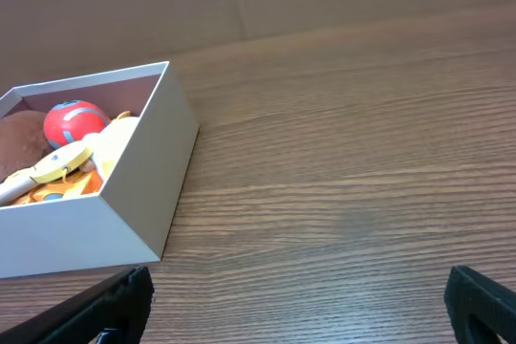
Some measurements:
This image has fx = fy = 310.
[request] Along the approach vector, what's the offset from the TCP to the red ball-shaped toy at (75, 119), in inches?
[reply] 8.8 in
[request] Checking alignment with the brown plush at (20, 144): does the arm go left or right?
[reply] Left
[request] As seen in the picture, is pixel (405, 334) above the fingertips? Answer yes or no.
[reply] No
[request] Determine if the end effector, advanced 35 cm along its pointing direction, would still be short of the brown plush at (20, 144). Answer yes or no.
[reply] No
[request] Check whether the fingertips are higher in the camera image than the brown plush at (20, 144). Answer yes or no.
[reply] No
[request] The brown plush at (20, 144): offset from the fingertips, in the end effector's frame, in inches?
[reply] 10.4 in left / 1.1 in down / 8.0 in forward
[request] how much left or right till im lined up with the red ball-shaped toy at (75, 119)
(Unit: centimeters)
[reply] 21.9 cm left
